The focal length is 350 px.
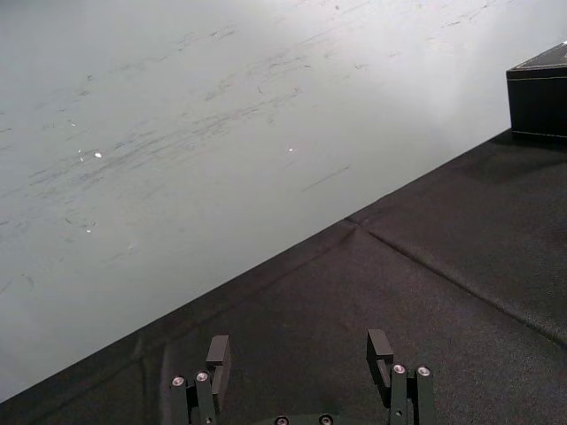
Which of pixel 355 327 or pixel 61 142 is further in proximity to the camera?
pixel 61 142

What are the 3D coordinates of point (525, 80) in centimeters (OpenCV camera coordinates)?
(31.9, -17.7, 46.3)

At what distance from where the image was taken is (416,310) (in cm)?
31.8

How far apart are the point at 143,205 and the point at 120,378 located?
301 mm

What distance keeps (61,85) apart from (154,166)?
194 millimetres

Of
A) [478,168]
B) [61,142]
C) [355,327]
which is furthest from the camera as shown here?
[61,142]

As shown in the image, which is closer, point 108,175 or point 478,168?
point 478,168

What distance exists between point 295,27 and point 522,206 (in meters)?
0.474

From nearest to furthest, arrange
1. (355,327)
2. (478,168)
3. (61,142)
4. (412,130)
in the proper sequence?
(355,327) → (478,168) → (61,142) → (412,130)

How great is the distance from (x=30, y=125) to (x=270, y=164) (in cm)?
41.4

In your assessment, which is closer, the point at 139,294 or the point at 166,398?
the point at 166,398

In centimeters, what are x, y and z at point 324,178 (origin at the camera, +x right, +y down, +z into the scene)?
(7.7, -7.0, 71.5)

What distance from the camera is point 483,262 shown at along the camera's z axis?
32.7 cm

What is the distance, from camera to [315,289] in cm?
42.8

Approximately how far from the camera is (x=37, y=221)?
618mm

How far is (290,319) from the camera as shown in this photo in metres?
0.400

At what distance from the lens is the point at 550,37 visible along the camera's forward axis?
0.746m

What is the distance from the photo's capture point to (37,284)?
65.0cm

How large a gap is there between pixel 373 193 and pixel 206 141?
1.177 feet

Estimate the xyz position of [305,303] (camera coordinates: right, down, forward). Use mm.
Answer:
(22, 107, 414)

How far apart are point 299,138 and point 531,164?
1.252ft

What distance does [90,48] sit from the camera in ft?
1.876

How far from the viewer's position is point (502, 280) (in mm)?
295
